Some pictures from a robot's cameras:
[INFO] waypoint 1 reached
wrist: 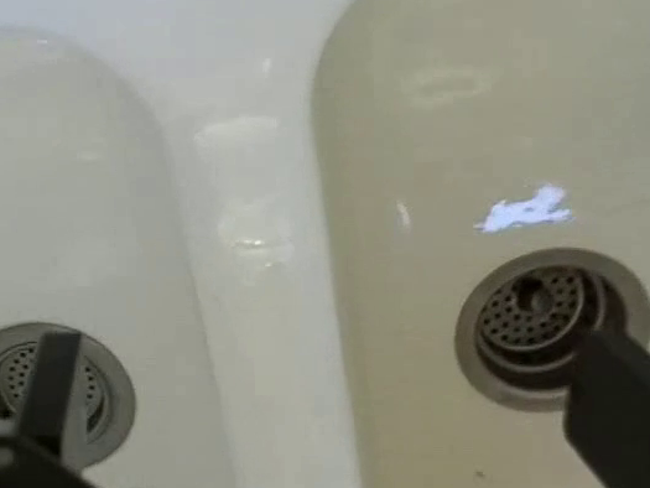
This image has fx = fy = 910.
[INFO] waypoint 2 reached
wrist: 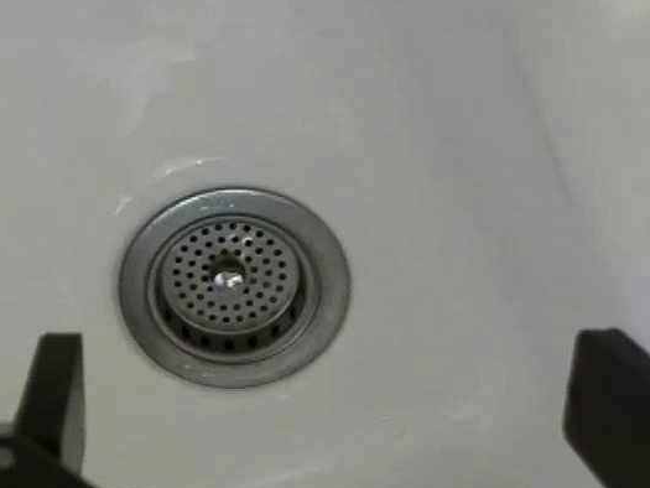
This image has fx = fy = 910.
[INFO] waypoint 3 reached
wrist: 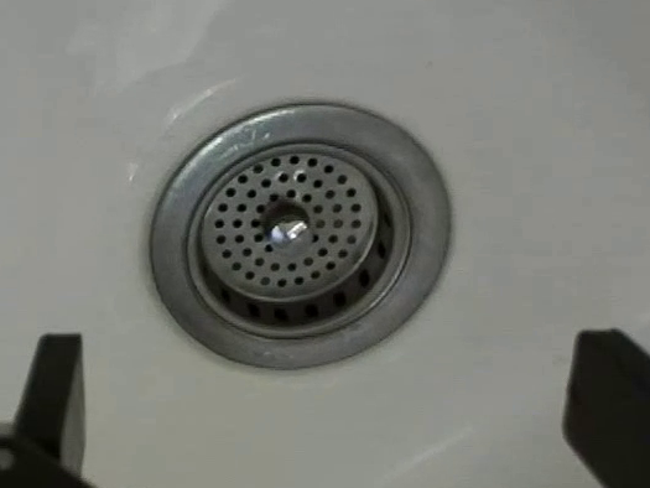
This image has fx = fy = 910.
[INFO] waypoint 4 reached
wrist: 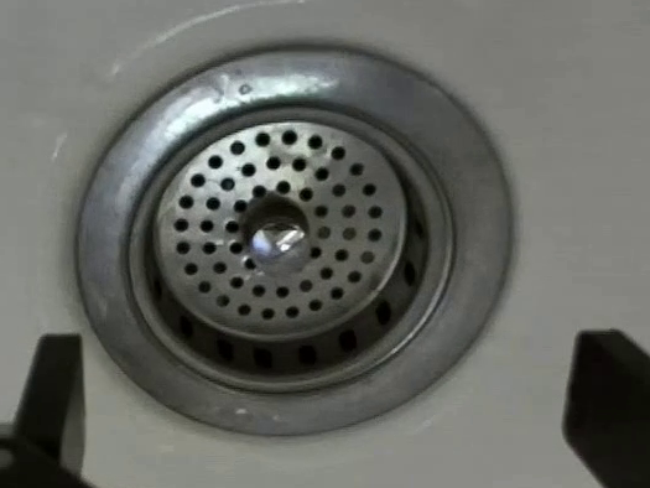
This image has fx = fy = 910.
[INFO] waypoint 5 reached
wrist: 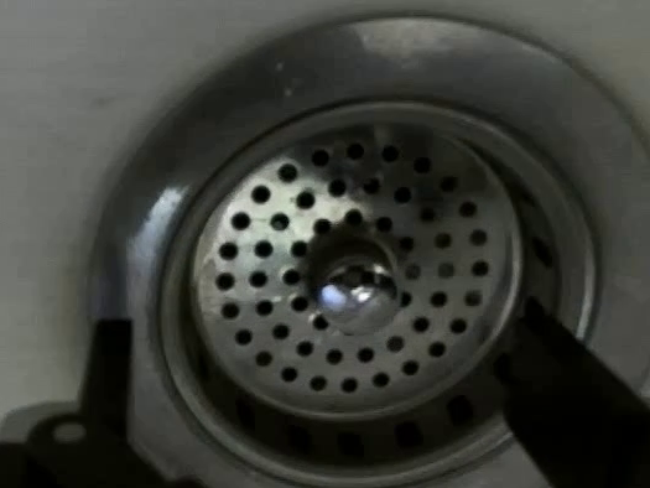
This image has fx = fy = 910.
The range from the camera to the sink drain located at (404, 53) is 161 mm.
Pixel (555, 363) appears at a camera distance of 155 mm.
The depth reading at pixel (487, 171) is 176 mm.
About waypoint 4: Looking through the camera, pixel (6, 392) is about 242 mm away.
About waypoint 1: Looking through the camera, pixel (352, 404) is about 388 mm away.
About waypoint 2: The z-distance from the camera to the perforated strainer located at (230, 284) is 449 mm.
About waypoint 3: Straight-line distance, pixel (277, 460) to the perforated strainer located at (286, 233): 109 mm.
